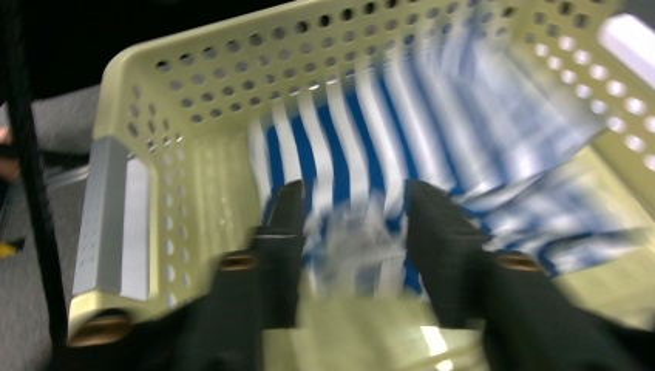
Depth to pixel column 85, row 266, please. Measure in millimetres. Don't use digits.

one hundred twenty-nine millimetres

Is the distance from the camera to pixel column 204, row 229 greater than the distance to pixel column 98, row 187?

yes

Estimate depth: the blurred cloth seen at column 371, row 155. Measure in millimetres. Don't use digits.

two hundred thirty-three millimetres

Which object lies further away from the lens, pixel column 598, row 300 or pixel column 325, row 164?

pixel column 325, row 164

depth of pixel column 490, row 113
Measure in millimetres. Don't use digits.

two hundred forty millimetres

